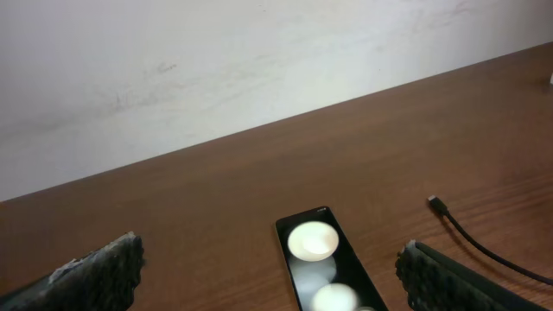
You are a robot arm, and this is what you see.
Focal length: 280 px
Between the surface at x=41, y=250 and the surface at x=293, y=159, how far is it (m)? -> 0.408 m.
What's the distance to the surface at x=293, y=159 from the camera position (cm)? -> 48.5 cm.
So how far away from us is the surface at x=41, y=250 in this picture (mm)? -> 412 mm.
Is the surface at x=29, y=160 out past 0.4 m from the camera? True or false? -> True.
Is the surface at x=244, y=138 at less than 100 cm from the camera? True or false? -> True.
